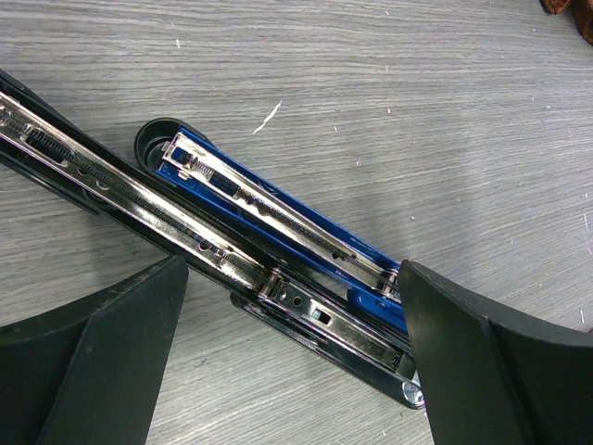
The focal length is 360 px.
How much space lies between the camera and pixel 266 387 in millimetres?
193

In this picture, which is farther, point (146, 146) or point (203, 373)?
point (203, 373)

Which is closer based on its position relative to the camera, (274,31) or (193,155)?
(193,155)

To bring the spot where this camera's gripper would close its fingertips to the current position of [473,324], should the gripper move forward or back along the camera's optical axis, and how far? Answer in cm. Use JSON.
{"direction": "back", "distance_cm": 6.3}

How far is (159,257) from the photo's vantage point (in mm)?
171

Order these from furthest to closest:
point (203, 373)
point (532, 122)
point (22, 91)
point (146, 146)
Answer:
1. point (532, 122)
2. point (203, 373)
3. point (146, 146)
4. point (22, 91)

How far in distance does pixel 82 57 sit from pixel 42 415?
0.150m

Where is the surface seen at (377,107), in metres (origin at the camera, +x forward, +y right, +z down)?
(0.227, 0.051, -0.074)

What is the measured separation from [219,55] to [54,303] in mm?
140

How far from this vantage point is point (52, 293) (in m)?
0.153

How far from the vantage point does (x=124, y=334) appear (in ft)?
0.317

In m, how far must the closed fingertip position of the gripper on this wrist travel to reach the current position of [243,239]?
0.028

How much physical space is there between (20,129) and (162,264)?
6.8cm

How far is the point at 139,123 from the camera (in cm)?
16.8

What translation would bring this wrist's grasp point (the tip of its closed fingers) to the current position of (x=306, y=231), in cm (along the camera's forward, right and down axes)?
(3.1, 0.7, -1.4)

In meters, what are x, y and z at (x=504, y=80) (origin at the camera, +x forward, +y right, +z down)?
(0.280, 0.162, -0.112)

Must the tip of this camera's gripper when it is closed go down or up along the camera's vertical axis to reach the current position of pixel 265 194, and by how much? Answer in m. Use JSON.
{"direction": "up", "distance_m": 0.031}

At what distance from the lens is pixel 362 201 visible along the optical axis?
0.221 m

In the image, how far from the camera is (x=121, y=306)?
95 mm

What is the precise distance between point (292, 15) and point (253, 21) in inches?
0.97

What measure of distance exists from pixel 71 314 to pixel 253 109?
13.8cm

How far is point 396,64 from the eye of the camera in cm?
23.4

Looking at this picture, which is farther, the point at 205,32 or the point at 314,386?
the point at 314,386

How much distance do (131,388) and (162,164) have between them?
0.087 metres

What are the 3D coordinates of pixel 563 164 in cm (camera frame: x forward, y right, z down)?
(31.3, 23.3, -5.2)

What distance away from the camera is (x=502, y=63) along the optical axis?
279mm

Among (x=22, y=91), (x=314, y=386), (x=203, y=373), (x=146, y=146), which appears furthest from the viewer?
(x=314, y=386)
